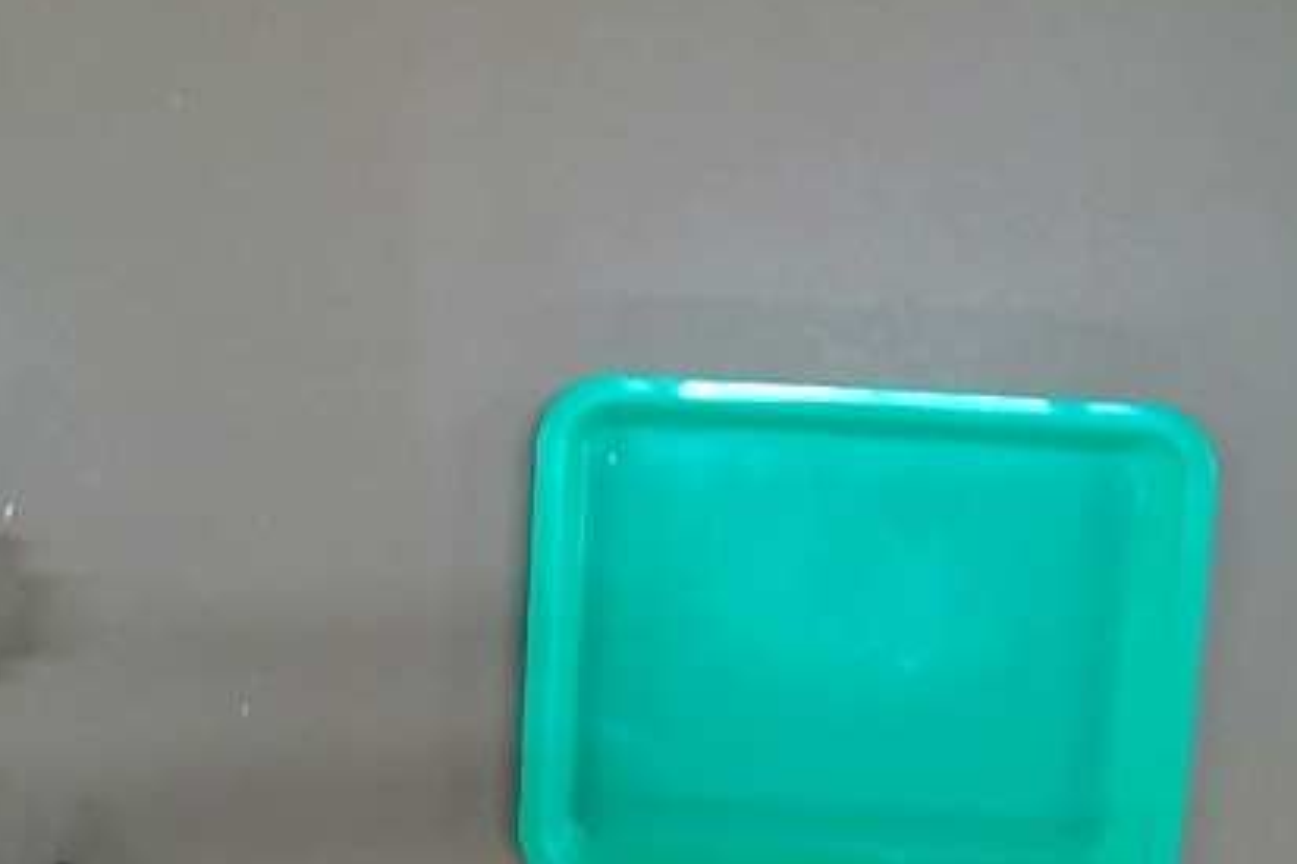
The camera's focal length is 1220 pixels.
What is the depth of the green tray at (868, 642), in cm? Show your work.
True span ≈ 32.9 cm
Opposite edges: (530, 633), (1195, 670)
Apparent span = √((1195 − 530)² + (670 − 633)²) = 666 px
Distance = focal length × true span ÷ apparent span = 1220 × 32.9 ÷ 666 = 60.3 cm
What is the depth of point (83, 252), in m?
0.61
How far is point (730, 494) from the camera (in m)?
0.62
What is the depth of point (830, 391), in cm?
59.6
